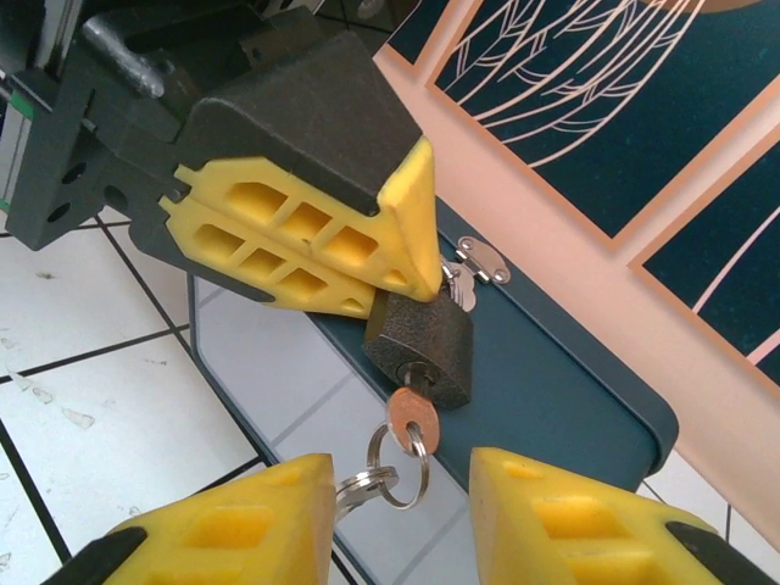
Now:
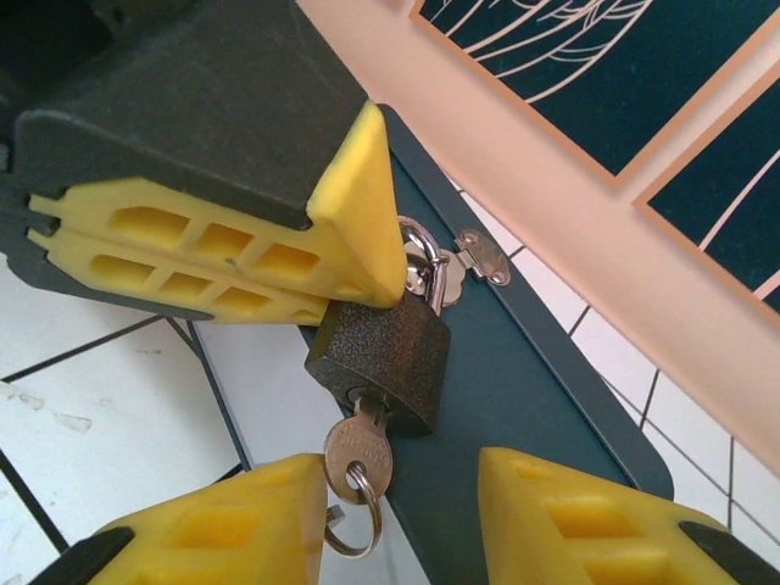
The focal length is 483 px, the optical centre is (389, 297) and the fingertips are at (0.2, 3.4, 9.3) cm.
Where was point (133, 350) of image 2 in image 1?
[141, 359]
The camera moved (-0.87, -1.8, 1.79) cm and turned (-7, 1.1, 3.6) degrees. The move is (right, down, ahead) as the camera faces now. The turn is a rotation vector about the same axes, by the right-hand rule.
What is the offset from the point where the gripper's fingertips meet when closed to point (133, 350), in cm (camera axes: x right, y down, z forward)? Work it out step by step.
In image 1: (141, 359)
Lens distortion: small
With the camera's turn undone = (141, 359) rotated by (7, -1.1, -3.6) degrees = (134, 316)
Parallax in y = 316 − 350 = -34 px
Pixels from centre = 316 − 297 = 19 px
Depth = (focal length × move down − pixels from centre × move ahead) ÷ parallax = (483 × (-1.8) − 19 × 1.79) ÷ (-34) = (-869.4 − 34.01) ÷ (-34) = -903.41 ÷ (-34) = 26.6 cm
Right of the camera = (x − centre x) × depth ÷ focal length = (133 − 389) × 26.6 ÷ 483 = -14.1 cm
Down from the camera = (y − centre y) × depth ÷ focal length = (350 − 297) × 26.6 ÷ 483 = 2.9 cm
From the fingertips = (right, down, depth) − fingertips = (-14.1, 2.9, 26.6) − (0.2, 3.4, 9.3) = (-14.3, -0.5, 17.3) cm
Is that point where the fingertips would close? no
